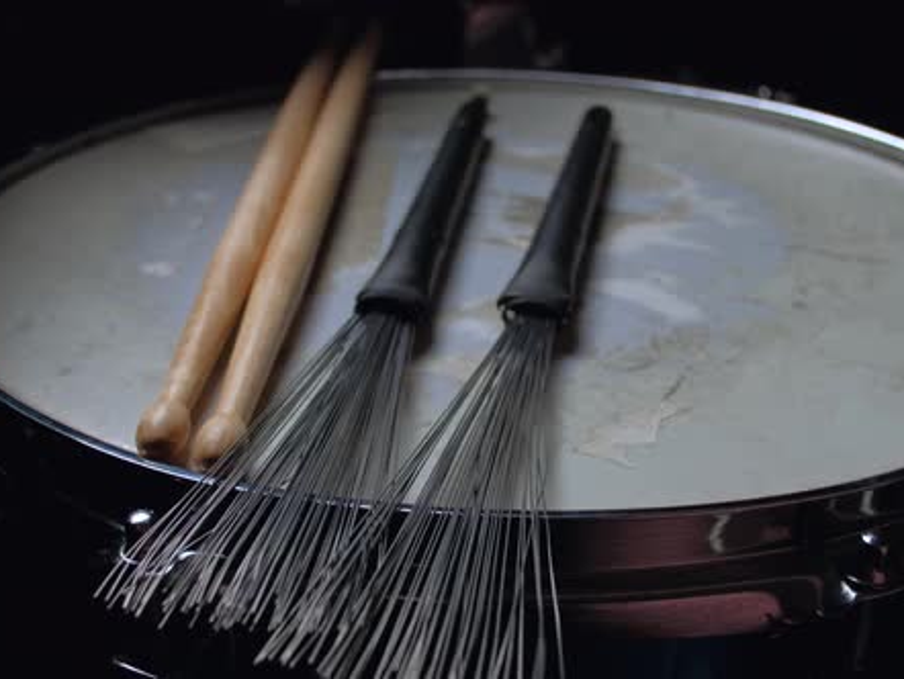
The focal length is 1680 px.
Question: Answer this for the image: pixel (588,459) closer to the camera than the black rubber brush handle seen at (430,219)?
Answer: Yes.

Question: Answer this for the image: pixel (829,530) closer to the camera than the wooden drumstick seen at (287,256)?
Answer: Yes.

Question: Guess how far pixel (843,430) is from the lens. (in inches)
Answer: Approx. 18.3 in.

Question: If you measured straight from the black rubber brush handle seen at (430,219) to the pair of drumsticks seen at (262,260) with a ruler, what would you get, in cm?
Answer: Approx. 5.6 cm.

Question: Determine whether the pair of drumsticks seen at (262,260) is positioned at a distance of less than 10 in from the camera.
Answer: No.

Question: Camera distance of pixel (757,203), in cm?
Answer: Approx. 60.2 cm.

